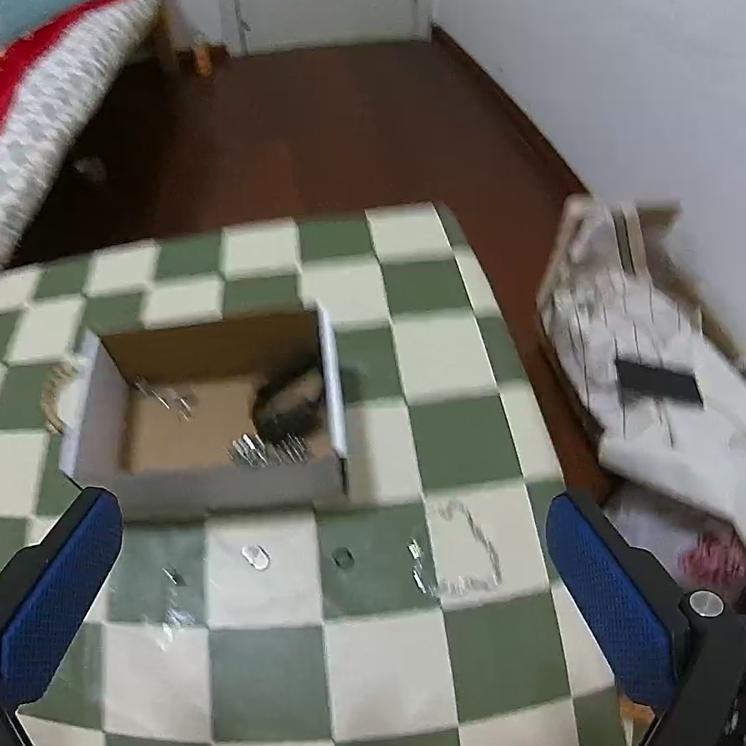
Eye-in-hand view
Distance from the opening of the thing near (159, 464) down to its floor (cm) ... 7.0
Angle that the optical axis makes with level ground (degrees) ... 54
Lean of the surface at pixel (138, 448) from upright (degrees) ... 88
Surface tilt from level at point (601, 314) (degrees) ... 10
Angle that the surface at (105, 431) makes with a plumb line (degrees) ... 1
